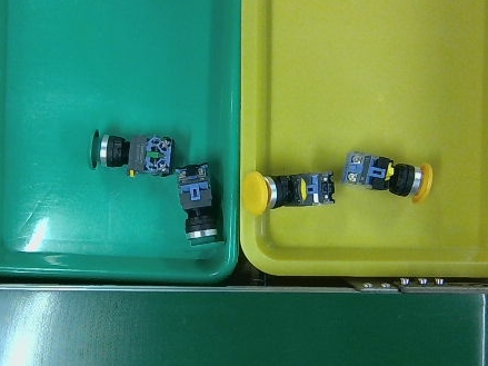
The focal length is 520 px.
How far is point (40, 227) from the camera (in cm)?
50.5
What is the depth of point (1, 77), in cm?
49.6
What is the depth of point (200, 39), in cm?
49.2
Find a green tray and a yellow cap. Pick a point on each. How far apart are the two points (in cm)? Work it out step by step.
Green tray: pixel (108, 42), depth ≈ 49.5 cm
Yellow cap: pixel (254, 189), depth ≈ 44.7 cm
Offset in the image plane ≈ 19.7 cm
Depth offset = 49.5 − 44.7 = 4.8 cm
Distance = √(offset in the image plane² + depth offset²) = √(19.7² + 4.8²) = 20.3 cm
